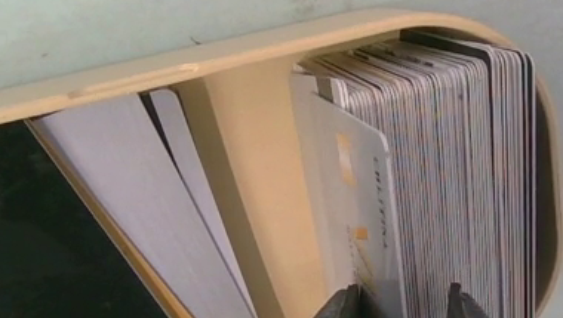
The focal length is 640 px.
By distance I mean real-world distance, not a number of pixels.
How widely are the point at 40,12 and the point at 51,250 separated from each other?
59mm

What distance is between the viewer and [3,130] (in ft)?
0.534

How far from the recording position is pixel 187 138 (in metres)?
0.175

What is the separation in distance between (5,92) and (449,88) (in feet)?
0.330

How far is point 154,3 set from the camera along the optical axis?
7.00 inches

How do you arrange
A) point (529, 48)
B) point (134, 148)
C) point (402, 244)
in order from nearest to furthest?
point (402, 244), point (134, 148), point (529, 48)

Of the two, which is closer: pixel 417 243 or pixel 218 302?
pixel 417 243

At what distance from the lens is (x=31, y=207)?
17.0 centimetres

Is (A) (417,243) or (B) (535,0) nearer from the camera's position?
(A) (417,243)

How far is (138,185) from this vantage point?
17.5 cm

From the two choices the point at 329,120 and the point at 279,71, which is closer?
the point at 329,120

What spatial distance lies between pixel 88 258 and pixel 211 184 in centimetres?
3.7

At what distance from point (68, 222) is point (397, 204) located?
86mm

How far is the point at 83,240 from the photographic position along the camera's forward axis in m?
0.175

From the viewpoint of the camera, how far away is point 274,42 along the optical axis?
14.6 cm

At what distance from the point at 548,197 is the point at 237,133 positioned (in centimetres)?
8.7

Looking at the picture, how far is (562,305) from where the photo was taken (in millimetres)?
223

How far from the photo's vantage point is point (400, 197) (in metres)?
0.135

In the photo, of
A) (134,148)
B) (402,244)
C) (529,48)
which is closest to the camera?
(402,244)

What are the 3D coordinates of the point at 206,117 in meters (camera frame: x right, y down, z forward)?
(-0.019, -0.011, 0.182)

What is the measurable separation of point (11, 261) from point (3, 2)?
63 millimetres

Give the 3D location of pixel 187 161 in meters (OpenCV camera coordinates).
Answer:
(-0.024, 0.001, 0.177)

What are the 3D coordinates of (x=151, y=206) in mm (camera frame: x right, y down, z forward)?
(-33, 13, 177)
